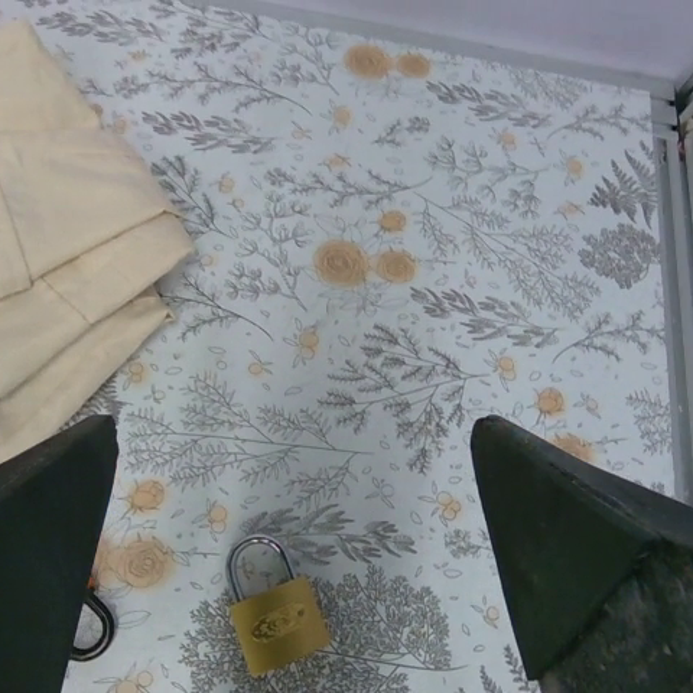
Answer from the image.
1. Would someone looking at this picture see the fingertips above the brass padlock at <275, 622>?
yes
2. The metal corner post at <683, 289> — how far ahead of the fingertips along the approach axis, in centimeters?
26.1 centimeters
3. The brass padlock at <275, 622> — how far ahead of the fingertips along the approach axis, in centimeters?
2.5 centimeters
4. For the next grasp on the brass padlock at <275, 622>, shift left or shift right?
left
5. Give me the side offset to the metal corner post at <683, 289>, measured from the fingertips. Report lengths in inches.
right: 11.7 inches
